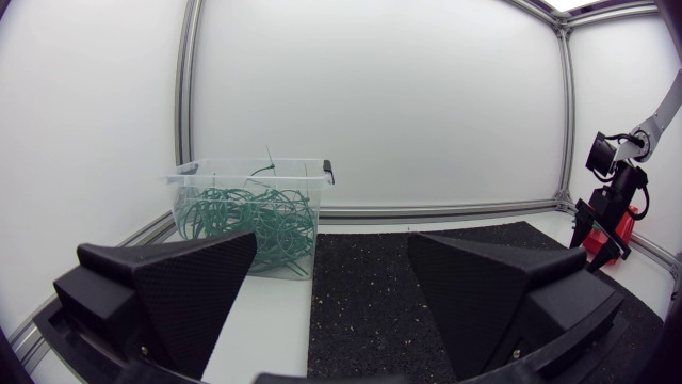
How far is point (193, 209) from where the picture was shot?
33.3 centimetres

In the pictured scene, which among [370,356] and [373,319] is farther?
[373,319]

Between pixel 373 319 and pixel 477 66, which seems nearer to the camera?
pixel 373 319

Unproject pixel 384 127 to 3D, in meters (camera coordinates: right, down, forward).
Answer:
(0.138, -0.120, 0.609)

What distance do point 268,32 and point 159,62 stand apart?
11.51 inches

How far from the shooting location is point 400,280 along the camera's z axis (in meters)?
0.35

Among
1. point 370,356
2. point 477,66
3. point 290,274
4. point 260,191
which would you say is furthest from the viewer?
point 477,66

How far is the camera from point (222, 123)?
0.59m

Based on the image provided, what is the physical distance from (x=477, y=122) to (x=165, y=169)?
878mm

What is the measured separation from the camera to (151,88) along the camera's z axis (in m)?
0.42

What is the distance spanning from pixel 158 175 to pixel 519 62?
44.69 inches

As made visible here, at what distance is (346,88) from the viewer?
58.4 cm

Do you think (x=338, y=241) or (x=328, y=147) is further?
(x=328, y=147)

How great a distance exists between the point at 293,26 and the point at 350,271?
0.59 m

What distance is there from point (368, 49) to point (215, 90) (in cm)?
41.8

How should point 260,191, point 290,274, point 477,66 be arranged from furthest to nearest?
point 477,66, point 290,274, point 260,191

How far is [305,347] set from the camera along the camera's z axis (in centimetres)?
22.7

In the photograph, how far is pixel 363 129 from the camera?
1.997 ft

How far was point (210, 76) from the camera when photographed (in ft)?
1.84

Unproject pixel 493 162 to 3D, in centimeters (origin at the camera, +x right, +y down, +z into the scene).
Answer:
(51.5, -3.5, 64.0)

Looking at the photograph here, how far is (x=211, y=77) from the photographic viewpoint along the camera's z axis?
0.56 m

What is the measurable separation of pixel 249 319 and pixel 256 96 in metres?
0.51

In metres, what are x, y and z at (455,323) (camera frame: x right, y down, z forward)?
(0.041, 0.050, 0.061)
